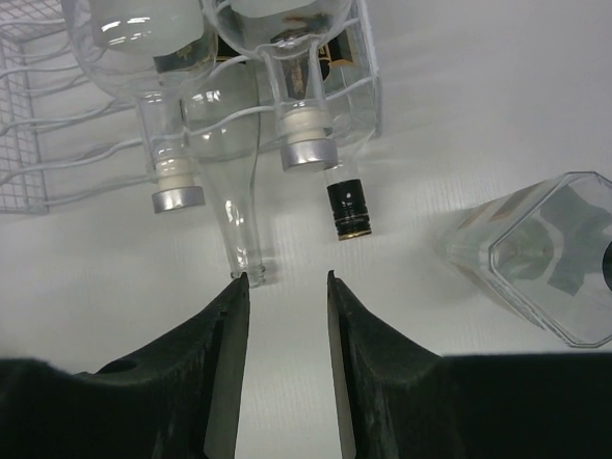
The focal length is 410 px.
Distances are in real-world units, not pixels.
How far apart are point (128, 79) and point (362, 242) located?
0.237m

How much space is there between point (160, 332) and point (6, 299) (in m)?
0.190

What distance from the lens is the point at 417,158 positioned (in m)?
0.383

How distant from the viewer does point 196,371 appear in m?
0.079

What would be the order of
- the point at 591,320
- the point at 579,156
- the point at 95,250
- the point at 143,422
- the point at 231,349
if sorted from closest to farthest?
the point at 143,422, the point at 231,349, the point at 591,320, the point at 579,156, the point at 95,250

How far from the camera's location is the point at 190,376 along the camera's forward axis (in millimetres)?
74

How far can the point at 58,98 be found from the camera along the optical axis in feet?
1.453

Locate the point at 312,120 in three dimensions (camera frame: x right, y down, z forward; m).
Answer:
(0.004, -0.062, 0.233)

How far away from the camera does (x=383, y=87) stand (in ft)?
1.277

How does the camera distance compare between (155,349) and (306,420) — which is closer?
(155,349)

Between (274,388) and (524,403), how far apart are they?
397 mm

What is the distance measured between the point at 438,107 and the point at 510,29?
0.311 feet

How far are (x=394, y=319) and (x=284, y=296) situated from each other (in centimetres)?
10.7

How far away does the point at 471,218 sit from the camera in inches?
12.81

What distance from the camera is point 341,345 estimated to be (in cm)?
9.7

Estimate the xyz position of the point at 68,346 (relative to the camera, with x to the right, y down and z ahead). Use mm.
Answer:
(-258, 127, 437)

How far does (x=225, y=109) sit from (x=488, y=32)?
0.853 feet

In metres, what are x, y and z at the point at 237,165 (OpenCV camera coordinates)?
(-0.069, -0.064, 0.409)

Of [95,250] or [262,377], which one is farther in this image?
[95,250]

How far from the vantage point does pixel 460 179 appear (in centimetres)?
37.6

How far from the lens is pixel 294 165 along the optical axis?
231mm

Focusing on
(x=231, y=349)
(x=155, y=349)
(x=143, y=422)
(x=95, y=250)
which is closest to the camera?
(x=143, y=422)
